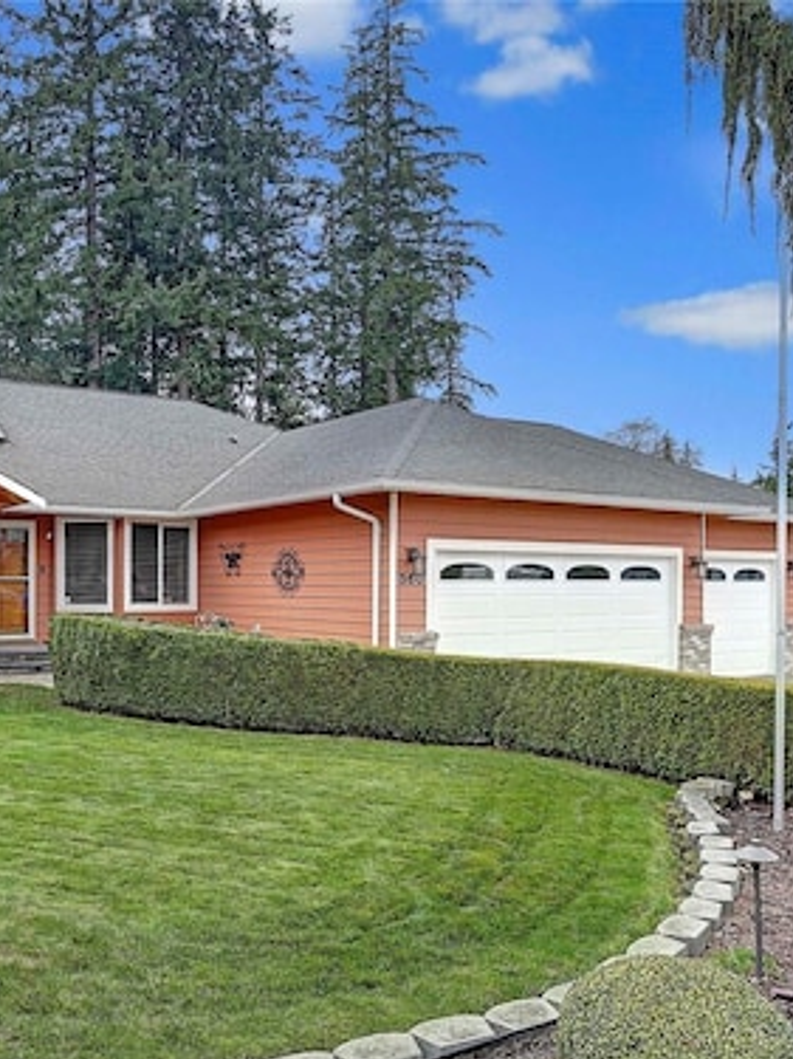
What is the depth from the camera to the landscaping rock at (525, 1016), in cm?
357.6
